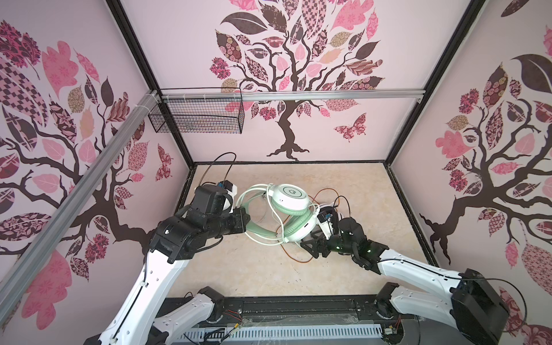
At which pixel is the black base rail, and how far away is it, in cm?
(313, 311), 76.8 cm
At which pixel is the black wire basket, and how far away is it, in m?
(220, 116), 0.807 m
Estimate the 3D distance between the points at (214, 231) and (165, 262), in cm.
12.1
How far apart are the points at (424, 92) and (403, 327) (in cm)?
94.6
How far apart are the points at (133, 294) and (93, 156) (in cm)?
47.7
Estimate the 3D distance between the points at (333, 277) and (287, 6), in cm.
100.5
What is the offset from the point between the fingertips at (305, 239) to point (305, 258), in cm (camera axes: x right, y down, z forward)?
0.8, 10.3, 7.8
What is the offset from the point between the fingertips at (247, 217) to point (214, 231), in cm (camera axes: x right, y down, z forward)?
-5.0, 0.4, -17.1
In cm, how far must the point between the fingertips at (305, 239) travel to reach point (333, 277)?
20.1
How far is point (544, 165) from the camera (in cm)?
54.4
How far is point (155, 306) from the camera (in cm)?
39.1
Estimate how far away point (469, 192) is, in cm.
75.5
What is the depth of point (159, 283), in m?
0.379
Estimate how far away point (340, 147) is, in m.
1.214
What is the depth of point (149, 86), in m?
0.871
